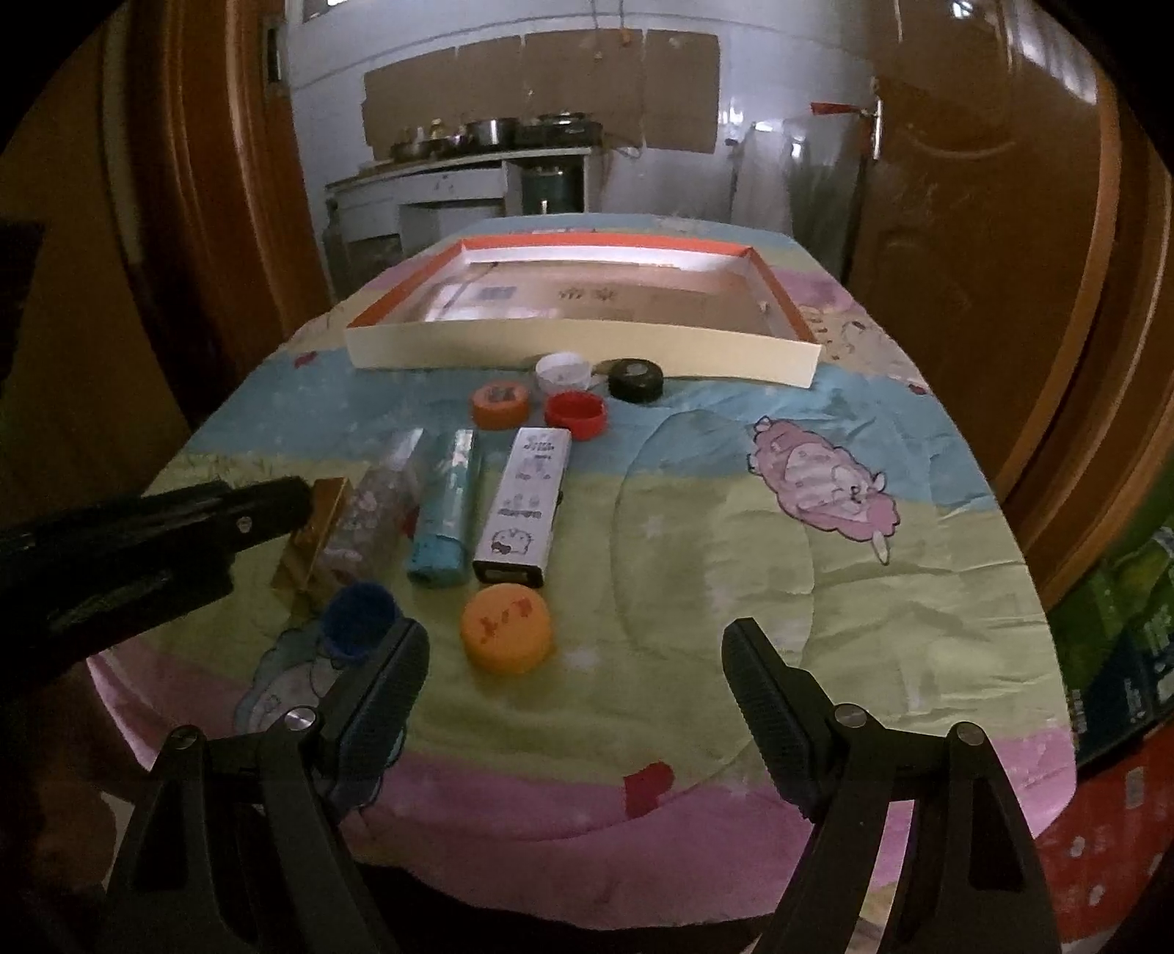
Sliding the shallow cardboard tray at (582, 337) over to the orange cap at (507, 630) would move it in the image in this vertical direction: down.
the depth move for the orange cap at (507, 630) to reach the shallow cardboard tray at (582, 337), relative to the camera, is farther
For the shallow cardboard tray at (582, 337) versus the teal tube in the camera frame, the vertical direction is up.
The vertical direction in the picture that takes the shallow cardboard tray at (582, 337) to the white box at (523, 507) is down.
